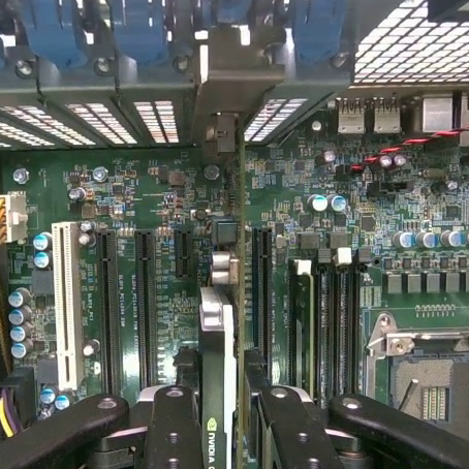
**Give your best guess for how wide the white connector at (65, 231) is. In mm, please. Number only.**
13

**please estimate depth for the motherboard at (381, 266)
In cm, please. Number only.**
21.8

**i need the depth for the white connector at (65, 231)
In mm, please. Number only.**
202

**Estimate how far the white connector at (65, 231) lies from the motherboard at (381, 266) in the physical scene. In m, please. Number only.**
0.167

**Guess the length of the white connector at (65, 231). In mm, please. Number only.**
85

